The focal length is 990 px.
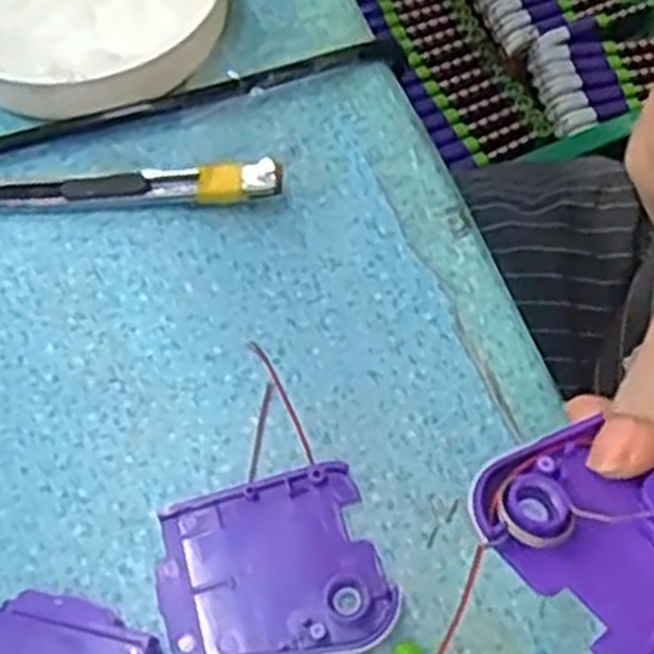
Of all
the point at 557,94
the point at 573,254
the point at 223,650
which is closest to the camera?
the point at 223,650

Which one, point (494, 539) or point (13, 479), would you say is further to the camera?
point (13, 479)

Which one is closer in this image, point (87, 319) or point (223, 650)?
point (223, 650)

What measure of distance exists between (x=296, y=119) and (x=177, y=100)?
0.137 ft

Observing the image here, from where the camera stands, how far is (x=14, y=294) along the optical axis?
0.329 metres

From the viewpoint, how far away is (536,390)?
306mm

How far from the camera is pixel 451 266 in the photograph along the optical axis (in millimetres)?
328

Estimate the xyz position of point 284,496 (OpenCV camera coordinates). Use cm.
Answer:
(-1.2, 4.9, 29.0)

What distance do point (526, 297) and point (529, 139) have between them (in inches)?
10.93

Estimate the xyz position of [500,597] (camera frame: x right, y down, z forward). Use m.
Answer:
(0.049, 0.076, 0.277)

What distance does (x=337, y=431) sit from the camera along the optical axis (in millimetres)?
303

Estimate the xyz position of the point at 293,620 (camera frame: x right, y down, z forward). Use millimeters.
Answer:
(-9, 81, 275)

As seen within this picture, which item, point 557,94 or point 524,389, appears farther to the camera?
point 557,94

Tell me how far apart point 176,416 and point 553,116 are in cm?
45.1

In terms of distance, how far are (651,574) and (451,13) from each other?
0.590 meters

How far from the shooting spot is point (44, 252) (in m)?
0.335

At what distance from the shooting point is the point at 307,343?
12.51 inches

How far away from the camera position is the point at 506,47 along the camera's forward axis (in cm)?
70.9

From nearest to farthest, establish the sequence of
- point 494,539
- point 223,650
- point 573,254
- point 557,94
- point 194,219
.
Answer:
1. point 494,539
2. point 223,650
3. point 194,219
4. point 573,254
5. point 557,94

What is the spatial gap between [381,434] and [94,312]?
0.102m

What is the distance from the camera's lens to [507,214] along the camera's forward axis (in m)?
0.443

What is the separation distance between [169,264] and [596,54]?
0.475 meters

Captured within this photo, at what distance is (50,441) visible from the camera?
0.304 meters
